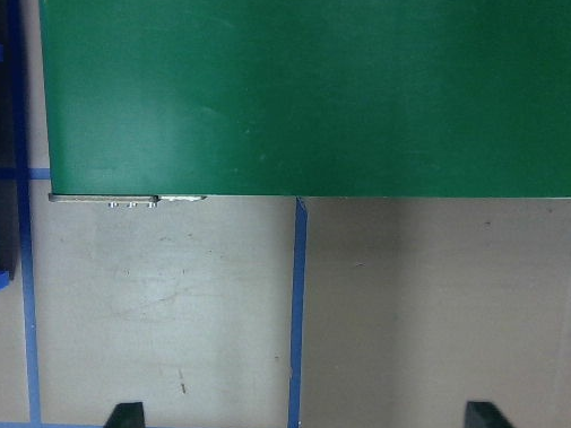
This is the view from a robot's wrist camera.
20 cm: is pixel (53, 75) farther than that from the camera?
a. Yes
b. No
a
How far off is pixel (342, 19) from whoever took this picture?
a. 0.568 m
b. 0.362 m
b
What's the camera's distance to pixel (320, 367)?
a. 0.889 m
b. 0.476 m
b
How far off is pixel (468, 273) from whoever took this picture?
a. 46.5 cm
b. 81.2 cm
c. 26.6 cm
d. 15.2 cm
a
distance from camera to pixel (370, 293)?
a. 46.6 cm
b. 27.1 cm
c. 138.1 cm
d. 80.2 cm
a
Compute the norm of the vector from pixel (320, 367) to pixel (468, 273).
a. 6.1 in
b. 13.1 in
a
